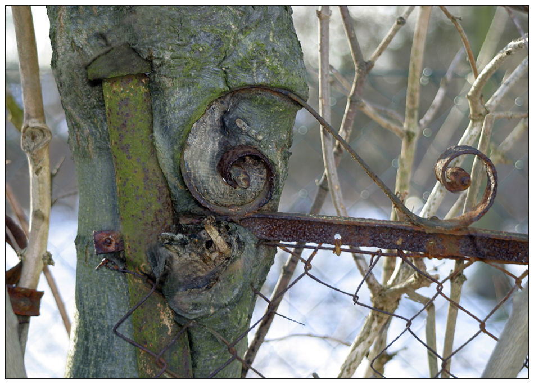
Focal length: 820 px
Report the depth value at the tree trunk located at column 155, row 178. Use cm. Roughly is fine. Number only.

82

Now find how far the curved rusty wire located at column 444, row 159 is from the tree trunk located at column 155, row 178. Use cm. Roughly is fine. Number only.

29

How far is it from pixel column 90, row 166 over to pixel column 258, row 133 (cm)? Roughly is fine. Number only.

18

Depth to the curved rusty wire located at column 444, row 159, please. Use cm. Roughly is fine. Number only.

82

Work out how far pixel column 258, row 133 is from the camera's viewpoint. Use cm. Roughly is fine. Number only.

84

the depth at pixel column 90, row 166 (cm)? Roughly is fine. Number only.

87

